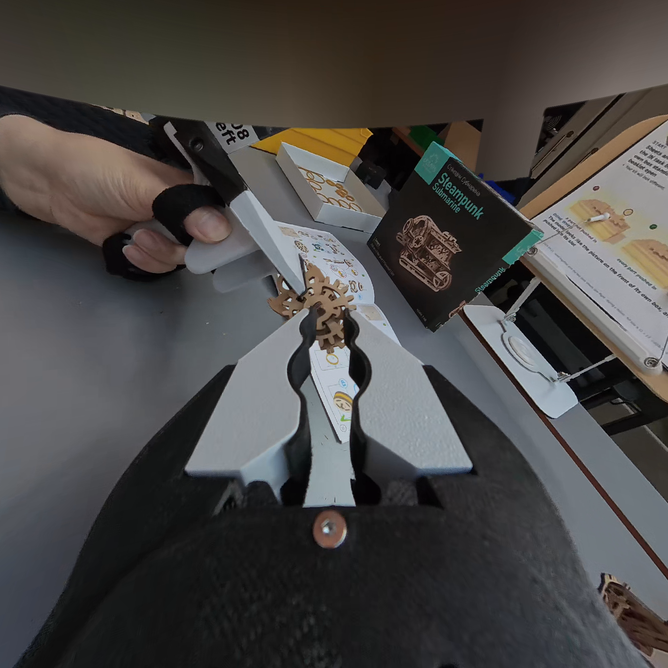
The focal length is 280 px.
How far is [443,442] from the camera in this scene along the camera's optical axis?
0.07 meters

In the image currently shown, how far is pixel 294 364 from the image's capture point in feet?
0.32

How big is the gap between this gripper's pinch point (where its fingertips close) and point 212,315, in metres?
0.14

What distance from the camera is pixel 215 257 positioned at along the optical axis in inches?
6.63

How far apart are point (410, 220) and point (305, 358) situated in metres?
0.38

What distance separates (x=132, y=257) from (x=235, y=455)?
0.19m

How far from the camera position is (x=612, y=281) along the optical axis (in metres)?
0.36

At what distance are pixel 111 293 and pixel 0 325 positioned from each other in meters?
0.06

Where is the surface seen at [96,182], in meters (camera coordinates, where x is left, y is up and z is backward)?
(0.143, 0.091, -0.168)

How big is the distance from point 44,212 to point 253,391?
0.720 feet

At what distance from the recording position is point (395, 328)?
371 mm

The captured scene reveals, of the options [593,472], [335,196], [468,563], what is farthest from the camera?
[335,196]

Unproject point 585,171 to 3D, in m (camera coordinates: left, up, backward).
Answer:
(-0.360, 0.233, -0.401)

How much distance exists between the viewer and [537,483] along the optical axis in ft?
0.20

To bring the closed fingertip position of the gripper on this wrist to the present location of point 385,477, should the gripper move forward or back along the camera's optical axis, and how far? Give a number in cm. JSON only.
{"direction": "back", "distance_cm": 8.3}

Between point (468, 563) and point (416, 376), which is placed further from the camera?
point (416, 376)

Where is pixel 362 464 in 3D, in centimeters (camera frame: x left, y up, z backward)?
(-0.8, -3.5, -7.4)

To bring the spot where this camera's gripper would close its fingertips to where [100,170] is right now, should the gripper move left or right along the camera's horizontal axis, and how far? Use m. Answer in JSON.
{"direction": "left", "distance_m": 0.137}

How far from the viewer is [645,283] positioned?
343 millimetres

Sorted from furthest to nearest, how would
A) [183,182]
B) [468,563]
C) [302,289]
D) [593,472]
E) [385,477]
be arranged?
[593,472] > [183,182] > [302,289] > [385,477] > [468,563]

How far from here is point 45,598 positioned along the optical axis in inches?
4.67

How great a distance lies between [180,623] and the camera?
0.132ft

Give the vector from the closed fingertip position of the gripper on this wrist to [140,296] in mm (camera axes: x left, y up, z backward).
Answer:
(153, 17, -72)

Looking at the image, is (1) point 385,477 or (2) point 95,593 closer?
(2) point 95,593

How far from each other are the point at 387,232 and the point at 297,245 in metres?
0.17

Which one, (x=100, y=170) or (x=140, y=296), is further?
(x=140, y=296)

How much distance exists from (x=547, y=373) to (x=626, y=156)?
334 mm
